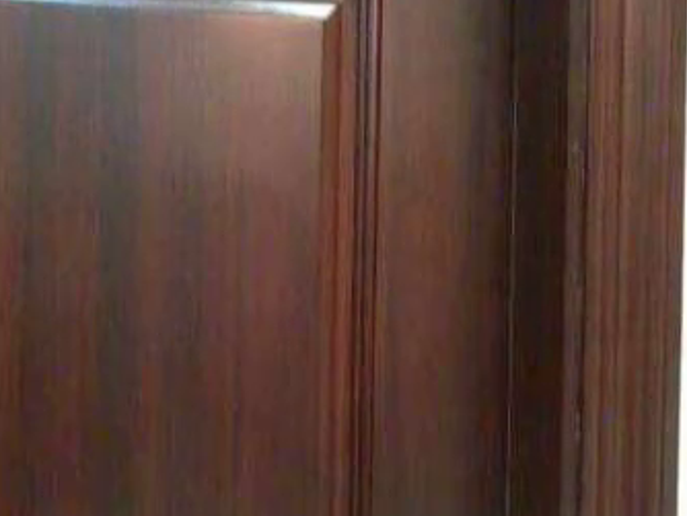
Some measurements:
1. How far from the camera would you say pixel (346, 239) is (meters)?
Approx. 0.545m
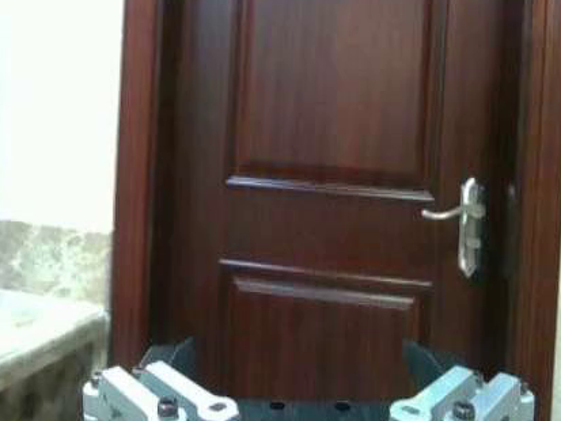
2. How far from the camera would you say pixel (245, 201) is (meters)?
Approx. 0.916m
